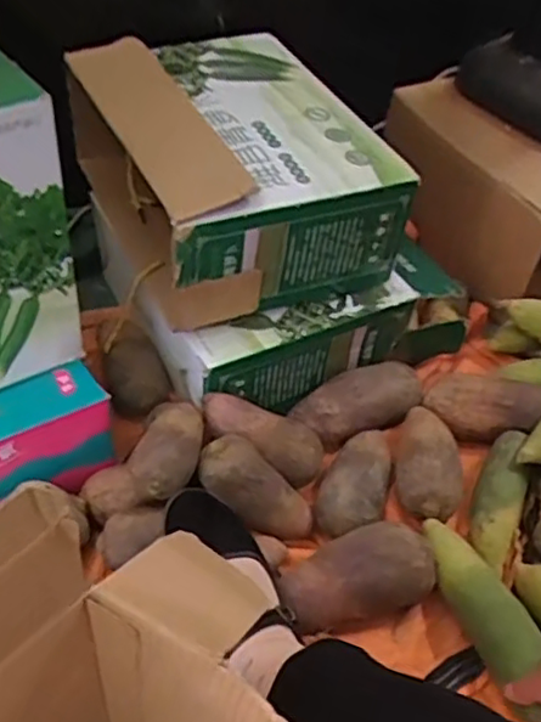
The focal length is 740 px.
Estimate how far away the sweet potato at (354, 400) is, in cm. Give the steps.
Edges: (290, 418), (413, 369)
Real size ≈ 15.3 cm
Size in the image = √((413 − 290)² + (418 − 369)²) = 132 px
Distance from the camera = focal length × real size ÷ size in the image = 740 × 15.3 ÷ 132 = 85.8 cm
